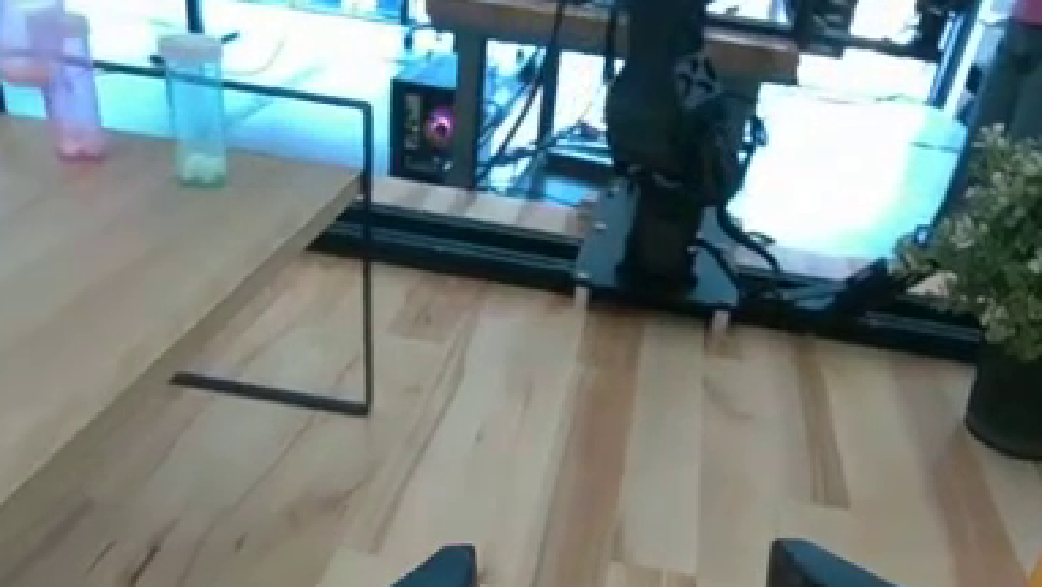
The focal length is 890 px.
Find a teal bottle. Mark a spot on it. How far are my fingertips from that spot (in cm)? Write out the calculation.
Where the fingertips would meet: at (622, 583), depth ≈ 11.0 cm
Teal bottle: at (192, 107), depth ≈ 39.2 cm
Ahead = object depth - fingertip depth = 39.2 - 11.0 = 28.2 cm
Right of the fingertips ≈ -16.6 cm
Down from the fingertips ≈ -16.2 cm
Total distance = √(ahead² + right² + down²) = √(28.2² + (-16.6)² + (-16.2)²) = 36.5 cm
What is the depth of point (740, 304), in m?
0.670
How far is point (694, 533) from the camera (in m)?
0.472
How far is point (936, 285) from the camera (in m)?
0.689
